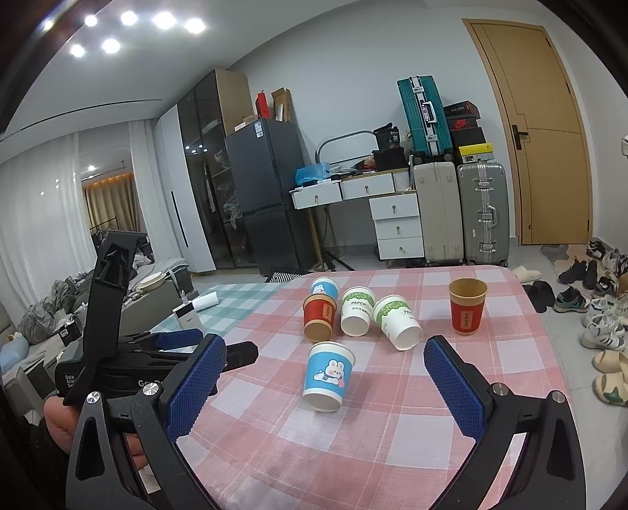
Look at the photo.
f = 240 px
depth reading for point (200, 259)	295 centimeters
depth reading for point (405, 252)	177 centimeters
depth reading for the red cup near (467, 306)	34 centimeters
